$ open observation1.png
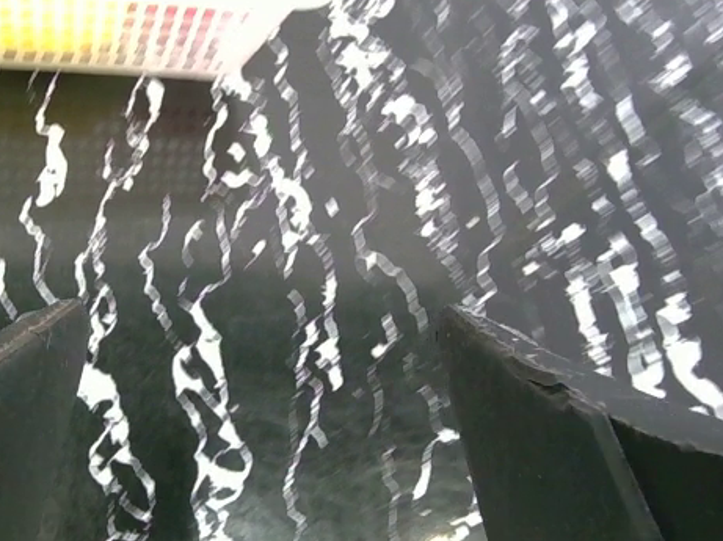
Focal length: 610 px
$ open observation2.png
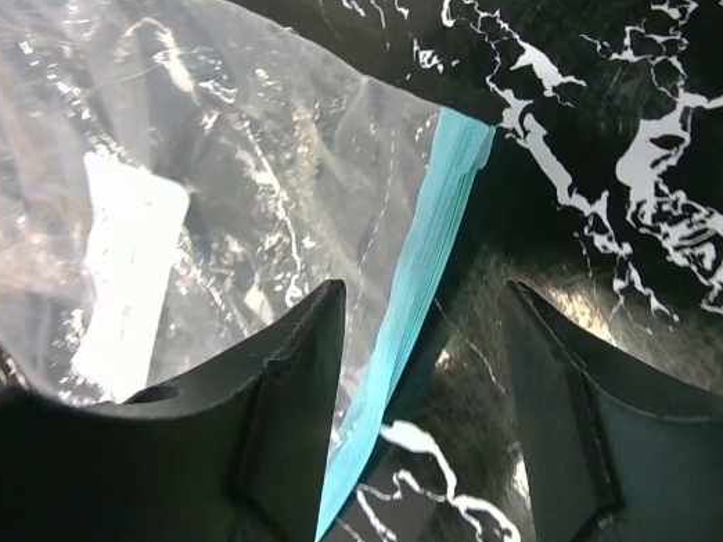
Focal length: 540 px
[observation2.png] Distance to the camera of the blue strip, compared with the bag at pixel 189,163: closer.
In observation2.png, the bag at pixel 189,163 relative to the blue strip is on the left.
